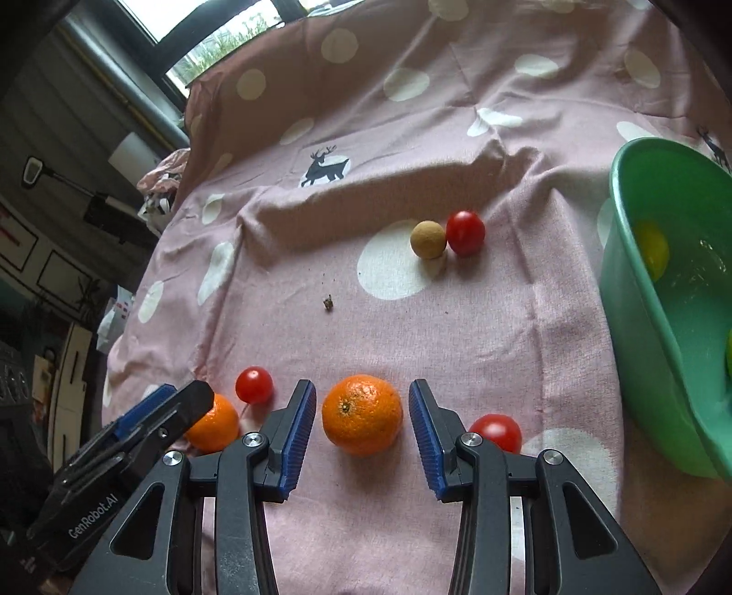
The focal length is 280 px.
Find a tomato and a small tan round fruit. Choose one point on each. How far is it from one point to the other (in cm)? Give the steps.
Tomato: pixel (499, 428), depth ≈ 10.8 cm
Small tan round fruit: pixel (428, 240), depth ≈ 17.8 cm
Offset in the image plane ≈ 10.1 cm
Depth offset = 17.8 - 10.8 = 7.0 cm
Distance = √(offset in the image plane² + depth offset²) = √(10.1² + 7.0²) = 12.3 cm
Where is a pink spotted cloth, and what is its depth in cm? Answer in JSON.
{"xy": [354, 125], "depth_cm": 31.6}
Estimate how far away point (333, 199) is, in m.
0.222
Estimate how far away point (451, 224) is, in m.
0.171
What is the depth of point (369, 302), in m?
0.196
